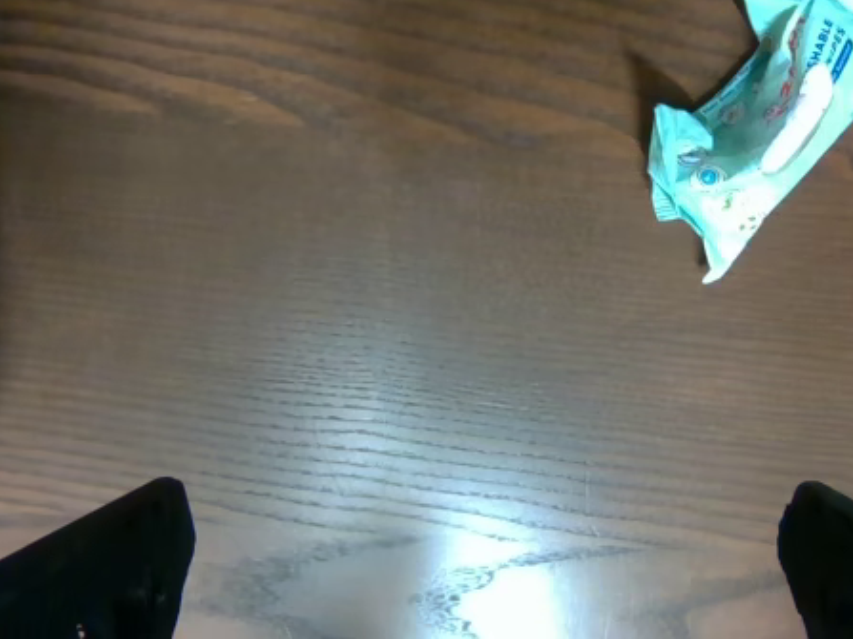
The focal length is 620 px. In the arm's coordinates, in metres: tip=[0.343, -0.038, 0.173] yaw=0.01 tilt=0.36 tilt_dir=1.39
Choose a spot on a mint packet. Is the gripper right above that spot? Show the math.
Mint packet: at (733, 153)
Where the gripper would land: (451, 330)
Gap right in the picture ≈ 0.107 m
Gap up in the picture ≈ 0.075 m
Picture right, in the arm's axes = (cos(yaw), sin(yaw)) = (cos(0.01), sin(0.01)) = (1.000, 0.010)
Picture up, in the arm's axes = (-sin(yaw), cos(yaw)) = (-0.010, 1.000)
Move = gap right × picture right + gap up × picture up = 0.107 × (1.000, 0.010) + 0.075 × (-0.010, 1.000) = (0.106, 0.076) m
Goal = tip + move = (0.343, -0.038) + (0.106, 0.076) = (0.449, 0.038) m
Length of the move = √(0.106² + 0.076²) = 0.130 m
Lined up (within 0.02 m)? 0.130 ≥ 0.02, so no
